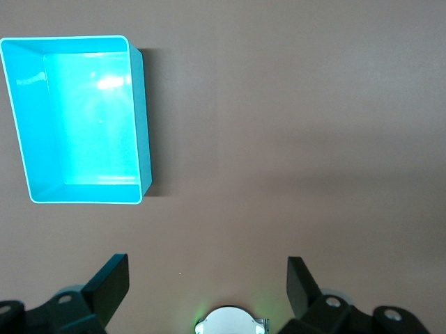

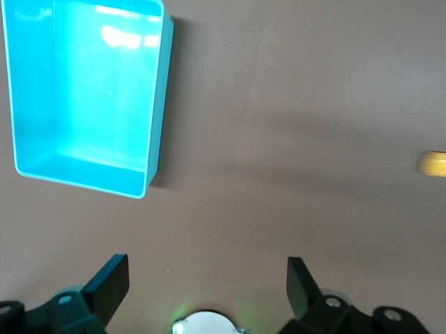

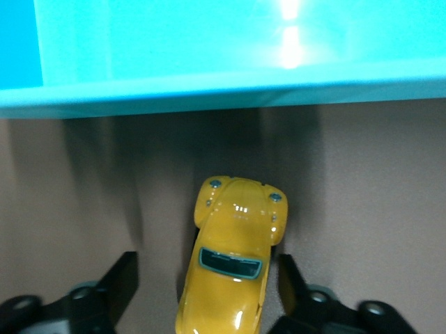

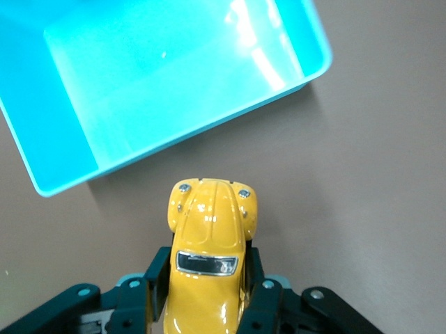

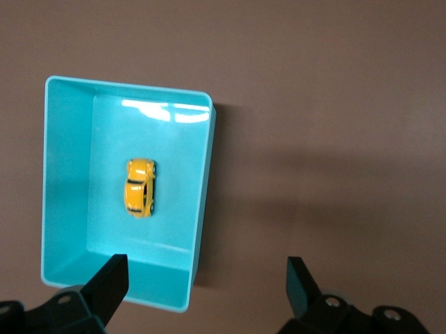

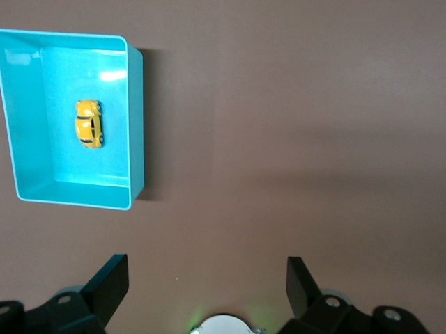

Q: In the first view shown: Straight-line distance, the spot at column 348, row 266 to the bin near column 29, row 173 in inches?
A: 30.6 in
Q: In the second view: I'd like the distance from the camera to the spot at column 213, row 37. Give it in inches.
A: 19.0 in
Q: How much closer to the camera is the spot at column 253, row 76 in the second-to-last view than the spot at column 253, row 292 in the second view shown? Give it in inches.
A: 8.8 in
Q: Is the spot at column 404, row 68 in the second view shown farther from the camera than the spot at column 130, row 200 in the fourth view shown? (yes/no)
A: yes
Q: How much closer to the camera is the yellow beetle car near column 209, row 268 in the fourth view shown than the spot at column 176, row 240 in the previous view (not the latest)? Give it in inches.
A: 14.4 in
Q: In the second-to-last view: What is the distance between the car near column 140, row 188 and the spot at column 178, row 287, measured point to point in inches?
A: 7.0 in
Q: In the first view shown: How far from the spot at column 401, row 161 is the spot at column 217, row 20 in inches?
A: 20.1 in
